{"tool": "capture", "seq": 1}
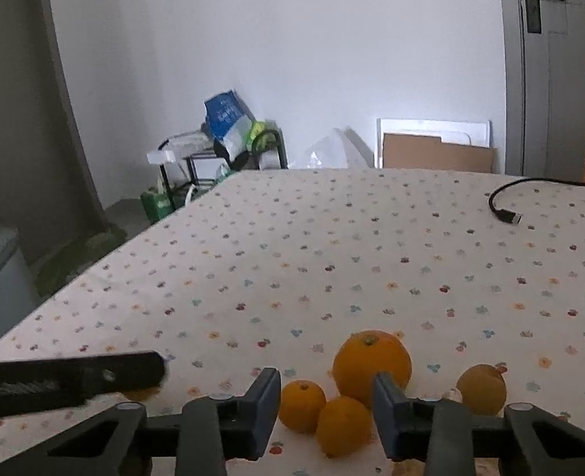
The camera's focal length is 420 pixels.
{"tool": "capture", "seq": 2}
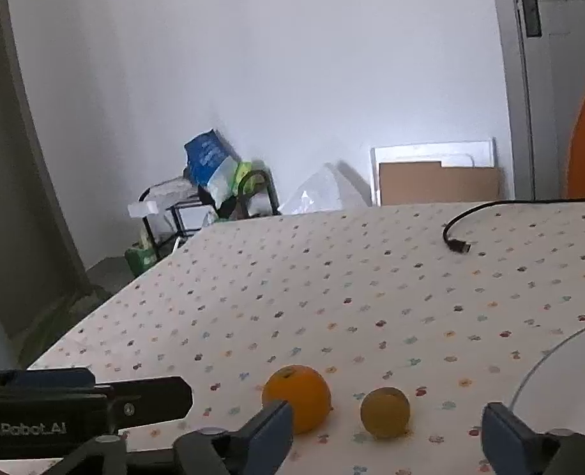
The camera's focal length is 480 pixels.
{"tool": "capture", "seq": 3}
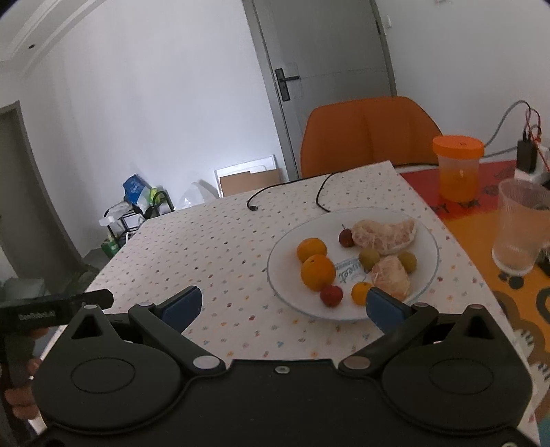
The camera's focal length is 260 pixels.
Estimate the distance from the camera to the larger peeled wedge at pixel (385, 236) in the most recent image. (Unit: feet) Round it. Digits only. 1
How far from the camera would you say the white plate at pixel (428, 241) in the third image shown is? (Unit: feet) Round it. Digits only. 1
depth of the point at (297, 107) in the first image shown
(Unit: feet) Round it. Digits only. 6
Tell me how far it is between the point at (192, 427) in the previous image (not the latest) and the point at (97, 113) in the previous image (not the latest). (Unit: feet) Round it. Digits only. 8
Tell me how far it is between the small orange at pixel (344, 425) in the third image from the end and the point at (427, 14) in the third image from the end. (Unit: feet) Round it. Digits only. 5
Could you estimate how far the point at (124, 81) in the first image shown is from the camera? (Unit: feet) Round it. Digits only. 7
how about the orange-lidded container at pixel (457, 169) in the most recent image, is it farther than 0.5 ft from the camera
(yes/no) yes
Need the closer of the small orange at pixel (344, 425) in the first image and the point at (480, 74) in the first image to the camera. small orange at pixel (344, 425) in the first image
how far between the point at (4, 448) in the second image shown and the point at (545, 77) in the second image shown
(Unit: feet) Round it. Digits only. 5
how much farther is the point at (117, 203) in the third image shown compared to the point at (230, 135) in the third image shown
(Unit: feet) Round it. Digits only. 1
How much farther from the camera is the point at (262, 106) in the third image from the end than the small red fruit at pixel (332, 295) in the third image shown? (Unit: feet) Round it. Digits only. 5
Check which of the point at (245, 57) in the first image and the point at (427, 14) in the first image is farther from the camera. point at (245, 57) in the first image
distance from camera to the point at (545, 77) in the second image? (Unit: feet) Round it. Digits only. 5
